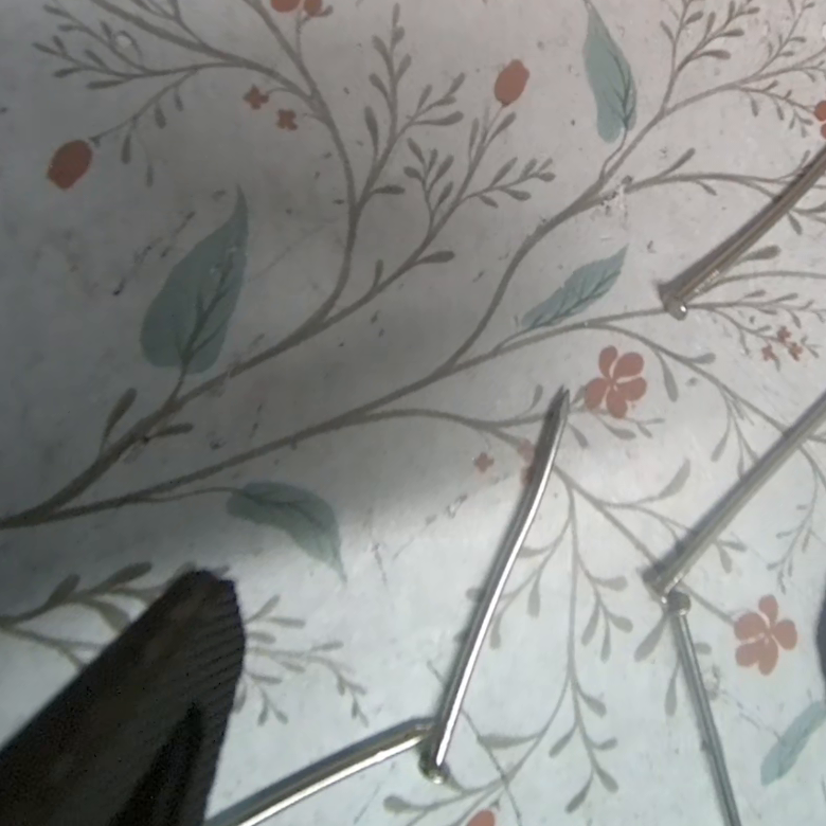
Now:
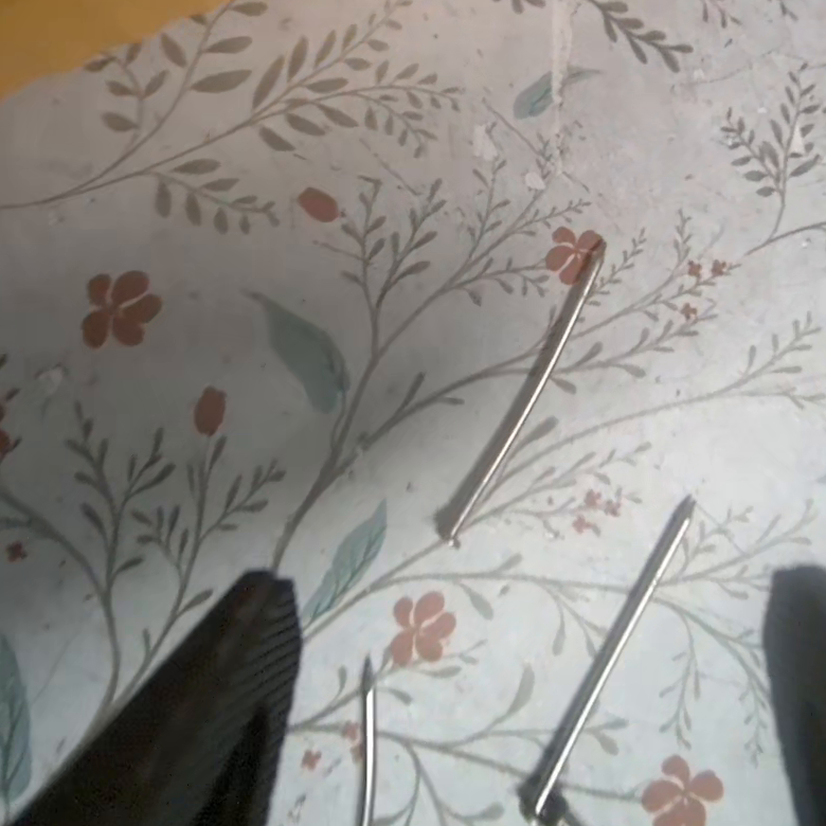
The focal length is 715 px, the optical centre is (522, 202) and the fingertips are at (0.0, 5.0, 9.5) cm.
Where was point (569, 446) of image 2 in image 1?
[781, 279]
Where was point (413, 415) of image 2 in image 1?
[674, 184]
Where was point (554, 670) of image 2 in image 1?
[707, 474]
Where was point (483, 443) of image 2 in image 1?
[719, 239]
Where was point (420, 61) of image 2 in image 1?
out of view
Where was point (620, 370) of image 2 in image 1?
out of view
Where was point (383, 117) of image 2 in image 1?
out of view
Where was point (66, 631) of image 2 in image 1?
[305, 225]
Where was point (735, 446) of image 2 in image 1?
out of view
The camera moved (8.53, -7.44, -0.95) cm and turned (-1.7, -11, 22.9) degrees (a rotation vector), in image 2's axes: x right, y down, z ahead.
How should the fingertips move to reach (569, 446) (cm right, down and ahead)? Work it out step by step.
In image 1: (781, 279)
Lens distortion: small
Corrected for the turn = (781, 279) rotated by (1.7, 11, -22.9) degrees = (953, 119)
Parallax in x = 953 - 569 = 384 px
Pixels from centre = 953 - 522 = 431 px
Depth = (focal length * move right - pixels from centre * move ahead) / parallax = (715 * 8.53 - 431 * (-0.95)) / 384 = (6098.95 - (-409.45)) / 384 = 6508.4 / 384 = 16.9 cm
Right of the camera ~ 1.1 cm
Down from the camera ~ 5.4 cm
Offset = (right, down, depth) - fingertips = (1.1, 5.4, 16.9) - (0.0, 5.0, 9.5) = (1.1, 0.4, 7.4) cm
Between the fingers? no
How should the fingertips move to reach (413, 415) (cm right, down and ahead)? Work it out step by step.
In image 1: (674, 184)
Lens distortion: small
Corrected for the turn = (674, 184) rotated by (1.7, 11, -22.9) degrees = (797, 72)
Parallax in x = 797 - 413 = 384 px
Pixels from centre = 797 - 522 = 275 px
Depth = (focal length * move right - pixels from centre * move ahead) / parallax = (715 * 8.53 - 275 * (-0.95)) / 384 = (6098.95 - (-261.25)) / 384 = 6360.2 / 384 = 16.6 cm
Right of the camera ~ -2.5 cm
Down from the camera ~ 4.6 cm
Offset = (right, down, depth) - fingertips = (-2.5, 4.6, 16.6) - (0.0, 5.0, 9.5) = (-2.5, -0.4, 7.1) cm
Between the fingers? no
